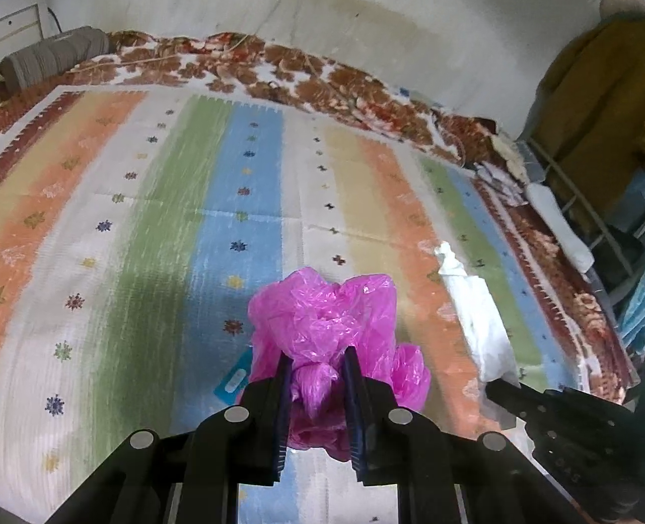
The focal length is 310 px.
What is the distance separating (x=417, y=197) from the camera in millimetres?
677

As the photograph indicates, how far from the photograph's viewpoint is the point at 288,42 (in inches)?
35.17

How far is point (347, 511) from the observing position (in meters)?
0.236

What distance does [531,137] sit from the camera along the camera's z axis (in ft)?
3.729

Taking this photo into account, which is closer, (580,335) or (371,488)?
(371,488)

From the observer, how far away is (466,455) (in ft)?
0.195

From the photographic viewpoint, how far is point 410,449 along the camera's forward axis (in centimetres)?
5.9

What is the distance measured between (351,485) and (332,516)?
0.128 feet

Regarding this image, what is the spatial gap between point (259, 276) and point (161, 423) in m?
0.214

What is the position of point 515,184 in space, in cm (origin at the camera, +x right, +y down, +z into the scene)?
(73.6, -30.9, 99.2)

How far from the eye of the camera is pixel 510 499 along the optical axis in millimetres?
39

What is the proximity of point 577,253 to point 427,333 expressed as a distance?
2.809 ft

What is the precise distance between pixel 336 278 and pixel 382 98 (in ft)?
2.684

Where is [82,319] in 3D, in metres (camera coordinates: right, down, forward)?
(-0.261, 0.057, 0.258)

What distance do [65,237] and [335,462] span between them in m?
0.428

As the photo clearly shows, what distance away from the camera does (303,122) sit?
71.0 centimetres

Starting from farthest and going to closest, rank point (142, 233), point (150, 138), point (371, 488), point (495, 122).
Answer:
point (495, 122)
point (150, 138)
point (142, 233)
point (371, 488)

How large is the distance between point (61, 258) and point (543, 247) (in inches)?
45.80

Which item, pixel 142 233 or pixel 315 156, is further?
pixel 315 156

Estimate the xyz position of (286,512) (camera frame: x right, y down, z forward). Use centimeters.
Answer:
(-3.3, 23.3, 21.8)

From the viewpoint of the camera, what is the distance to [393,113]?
943mm

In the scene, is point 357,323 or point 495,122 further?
point 495,122

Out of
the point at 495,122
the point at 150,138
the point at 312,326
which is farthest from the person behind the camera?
the point at 495,122
